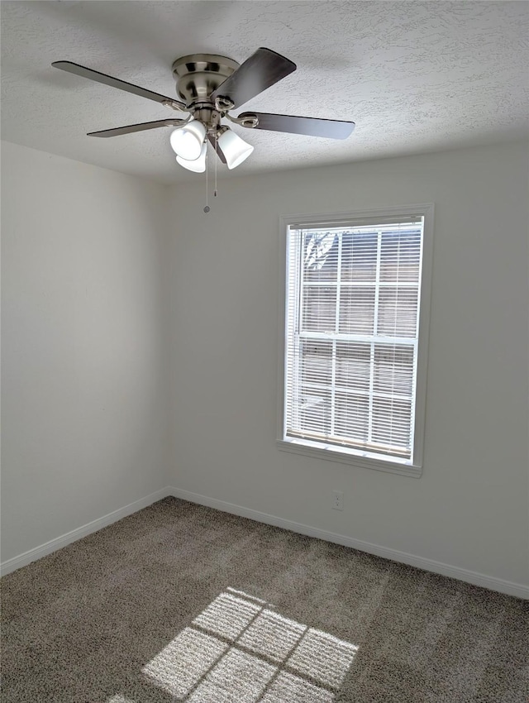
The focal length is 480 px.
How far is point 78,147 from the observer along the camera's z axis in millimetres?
2725

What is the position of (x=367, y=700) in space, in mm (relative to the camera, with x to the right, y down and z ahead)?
(420, 1424, 1964)

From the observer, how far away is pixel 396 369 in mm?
2947

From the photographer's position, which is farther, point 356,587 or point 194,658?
point 356,587

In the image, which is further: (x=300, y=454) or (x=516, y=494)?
(x=300, y=454)

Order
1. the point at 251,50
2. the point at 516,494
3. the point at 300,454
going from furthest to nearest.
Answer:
the point at 300,454
the point at 516,494
the point at 251,50

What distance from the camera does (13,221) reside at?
2723 millimetres

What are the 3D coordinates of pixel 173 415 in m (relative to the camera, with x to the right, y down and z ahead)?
(-0.74, 0.52, 3.91)

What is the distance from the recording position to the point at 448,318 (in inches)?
108

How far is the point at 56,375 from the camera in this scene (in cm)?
302

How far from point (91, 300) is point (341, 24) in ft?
7.70

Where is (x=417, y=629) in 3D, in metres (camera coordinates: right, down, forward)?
(0.76, 1.38, 2.39)

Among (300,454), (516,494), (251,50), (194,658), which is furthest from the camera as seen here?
(300,454)

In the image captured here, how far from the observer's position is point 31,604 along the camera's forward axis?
2537 millimetres

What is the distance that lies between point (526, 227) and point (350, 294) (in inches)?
40.1

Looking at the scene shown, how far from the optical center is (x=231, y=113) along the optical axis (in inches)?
89.2

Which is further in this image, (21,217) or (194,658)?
(21,217)

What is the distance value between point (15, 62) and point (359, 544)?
3.08 m

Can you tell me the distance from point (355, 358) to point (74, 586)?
6.93ft

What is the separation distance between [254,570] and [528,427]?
5.77 feet

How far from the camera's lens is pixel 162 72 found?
1.76 meters

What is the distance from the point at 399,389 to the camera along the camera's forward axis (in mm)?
2947

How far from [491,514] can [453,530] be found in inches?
9.6
